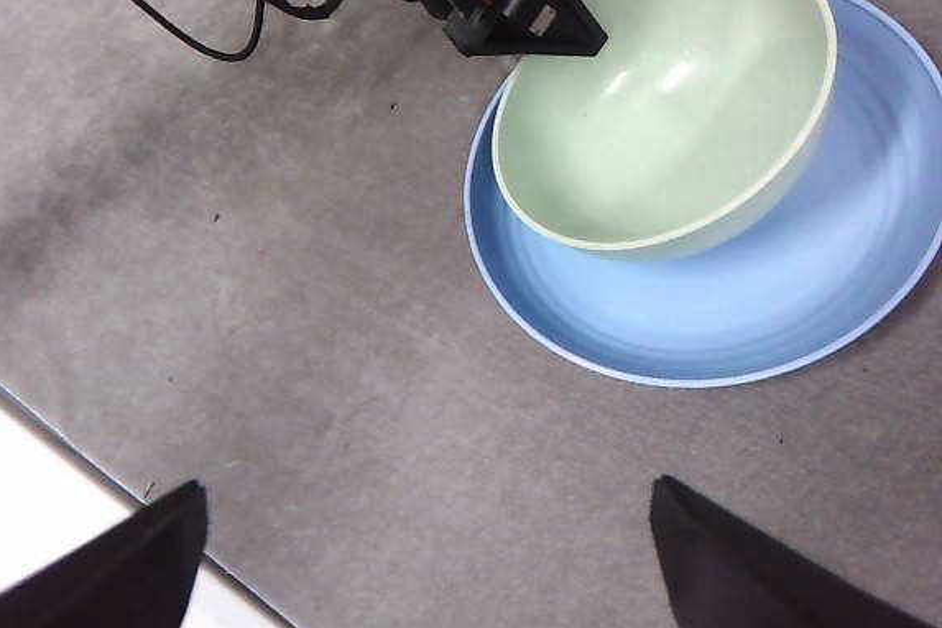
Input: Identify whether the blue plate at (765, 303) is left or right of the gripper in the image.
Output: Right, no doubt.
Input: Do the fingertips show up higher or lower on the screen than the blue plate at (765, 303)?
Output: In the picture, the fingertips appear lower than the blue plate at (765, 303).
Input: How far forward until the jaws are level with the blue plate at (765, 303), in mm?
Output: Looks like 193 mm.
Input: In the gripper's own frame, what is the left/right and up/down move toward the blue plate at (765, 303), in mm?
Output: It's 142 mm right and 34 mm down.
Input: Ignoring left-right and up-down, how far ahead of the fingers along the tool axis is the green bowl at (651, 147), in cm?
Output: 24.0 cm or so.
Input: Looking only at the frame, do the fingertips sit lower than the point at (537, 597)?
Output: No.
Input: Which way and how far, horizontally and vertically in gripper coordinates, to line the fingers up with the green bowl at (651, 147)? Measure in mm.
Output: Shift 101 mm right and 25 mm up.
